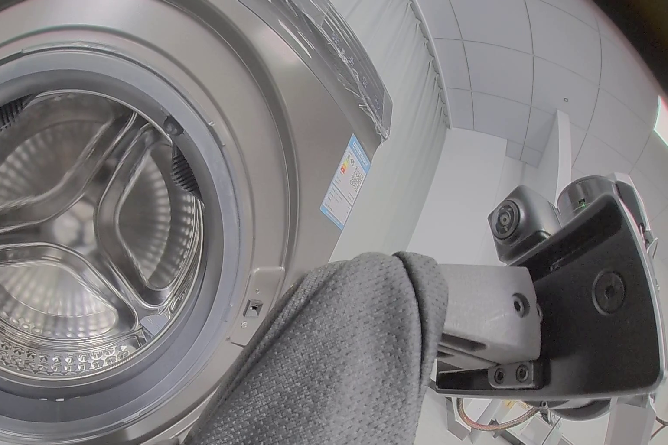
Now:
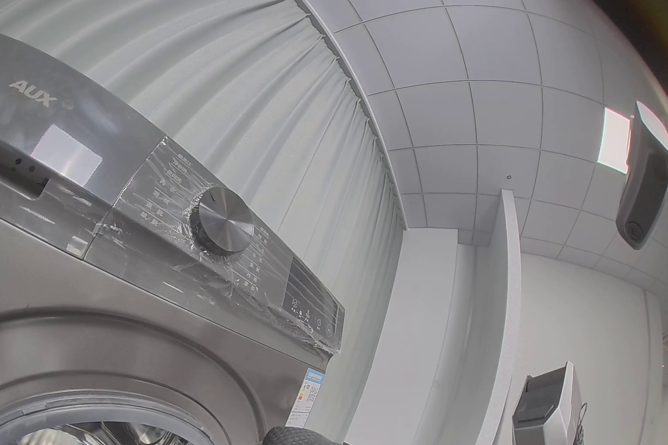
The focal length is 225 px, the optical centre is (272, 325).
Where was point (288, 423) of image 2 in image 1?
[327, 199]
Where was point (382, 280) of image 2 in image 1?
[421, 173]
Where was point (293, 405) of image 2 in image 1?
[334, 174]
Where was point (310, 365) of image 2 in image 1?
[355, 133]
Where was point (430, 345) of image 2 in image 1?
[463, 253]
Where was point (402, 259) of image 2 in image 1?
[444, 157]
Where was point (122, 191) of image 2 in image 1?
out of view
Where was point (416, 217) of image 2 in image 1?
[463, 116]
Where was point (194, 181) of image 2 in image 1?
out of view
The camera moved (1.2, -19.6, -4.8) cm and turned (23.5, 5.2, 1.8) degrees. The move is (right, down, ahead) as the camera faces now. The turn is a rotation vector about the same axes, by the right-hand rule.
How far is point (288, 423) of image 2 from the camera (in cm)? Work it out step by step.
Match in image 1: (327, 199)
Lens distortion: too large to triangulate
Depth by eye ≈ 33.3 cm
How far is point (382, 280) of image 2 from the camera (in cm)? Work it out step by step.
Match in image 1: (421, 173)
Lens distortion: too large to triangulate
Depth by eye ≈ 215.5 cm
